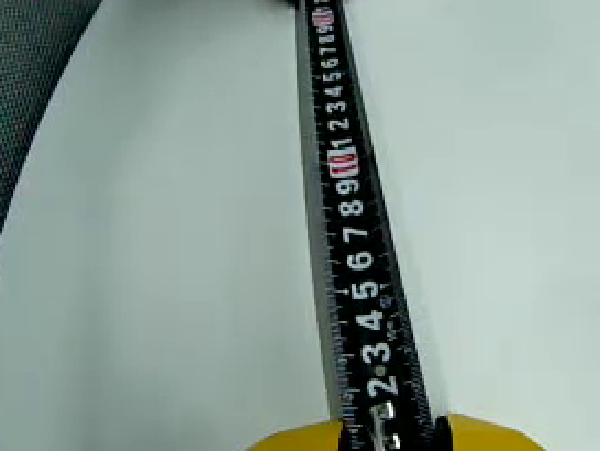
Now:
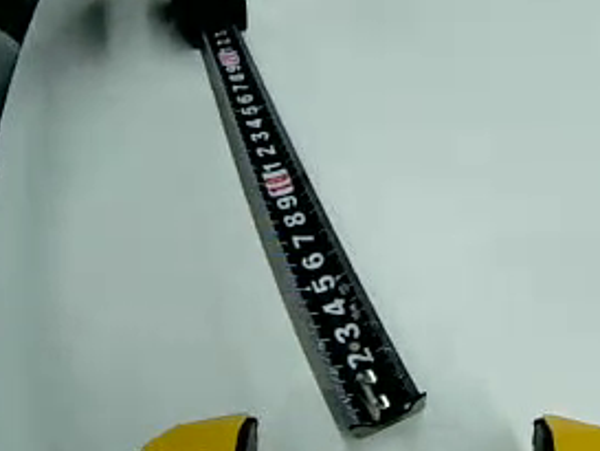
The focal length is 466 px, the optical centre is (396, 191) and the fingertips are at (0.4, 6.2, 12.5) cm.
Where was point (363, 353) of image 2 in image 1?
[388, 381]
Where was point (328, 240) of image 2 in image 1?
[382, 241]
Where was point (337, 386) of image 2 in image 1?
[347, 412]
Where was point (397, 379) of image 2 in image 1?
[417, 423]
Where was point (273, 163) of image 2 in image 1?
[343, 139]
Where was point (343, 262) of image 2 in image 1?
[393, 271]
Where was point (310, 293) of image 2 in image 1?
[347, 298]
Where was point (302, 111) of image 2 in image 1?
[389, 93]
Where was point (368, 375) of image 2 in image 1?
[385, 408]
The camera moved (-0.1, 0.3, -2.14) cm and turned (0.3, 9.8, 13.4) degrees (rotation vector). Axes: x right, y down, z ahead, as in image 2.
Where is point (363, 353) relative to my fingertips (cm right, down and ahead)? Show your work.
In image 1: (388, 381)
Lens distortion: small
Corrected for the turn = (388, 381) rotated by (-0.3, -9.8, -13.4) degrees = (353, 392)
Shift in y = 392 - 353 = 39 px
Pixels from centre = 392 - 191 = 201 px
Depth = (focal length * move down - pixels from centre * move ahead) / shift = (466 * 0.3 - 201 * (-2.14)) / 39 = (139.8 - (-430.14)) / 39 = 569.94 / 39 = 14.6 cm
Right of the camera: about -1.1 cm
Down from the camera: about 5.3 cm
Offset = (right, down, depth) - fingertips = (-1.1, 5.3, 14.6) - (0.4, 6.2, 12.5) = (-1.5, -0.9, 2.1) cm
Would the fingertips close on that exact spot? no
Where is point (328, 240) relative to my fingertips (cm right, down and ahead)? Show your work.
In image 1: (382, 241)
Lens distortion: small
Corrected for the turn = (382, 241) rotated by (-0.3, -9.8, -13.4) degrees = (314, 256)
Shift in y = 256 - 240 = 16 px
Pixels from centre = 256 - 191 = 65 px
Depth = (focal length * move down - pixels from centre * move ahead) / shift = (466 * 0.3 - 65 * (-2.14)) / 16 = (139.8 - (-139.1)) / 16 = 278.9 / 16 = 17.4 cm
Right of the camera = (x - centre x) * depth / focal length = (328 - 396) * 17.4 / 466 = -2.5 cm
Down from the camera = (y - centre y) * depth / focal length = (240 - 191) * 17.4 / 466 = 1.8 cm
Offset = (right, down, depth) - fingertips = (-2.5, 1.8, 17.4) - (0.4, 6.2, 12.5) = (-2.9, -4.4, 4.9) cm
Would the fingertips close on that exact spot? no
